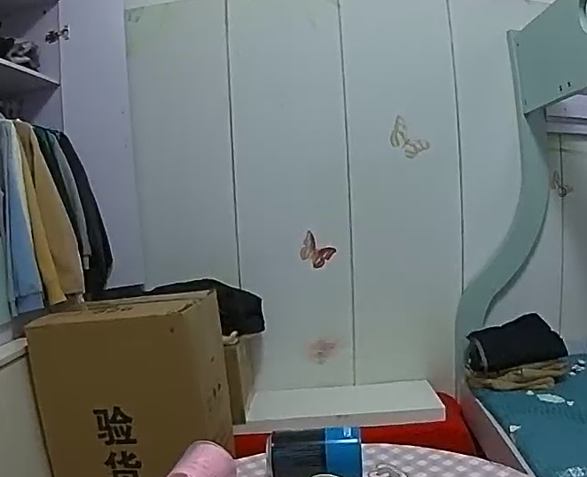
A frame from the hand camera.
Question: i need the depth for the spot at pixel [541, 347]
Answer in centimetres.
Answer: 161 cm

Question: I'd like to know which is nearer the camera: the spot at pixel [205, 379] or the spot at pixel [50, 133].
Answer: the spot at pixel [205, 379]

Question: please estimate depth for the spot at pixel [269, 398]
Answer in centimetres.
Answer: 185 cm

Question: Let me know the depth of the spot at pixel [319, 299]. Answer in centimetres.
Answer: 192 cm

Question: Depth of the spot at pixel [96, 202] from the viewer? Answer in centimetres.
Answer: 181 cm

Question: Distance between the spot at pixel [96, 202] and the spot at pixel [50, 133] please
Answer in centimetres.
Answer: 30 cm

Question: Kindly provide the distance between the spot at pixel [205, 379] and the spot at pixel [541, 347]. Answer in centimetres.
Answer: 107 cm

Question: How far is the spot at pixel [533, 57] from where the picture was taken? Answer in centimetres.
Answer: 167 cm

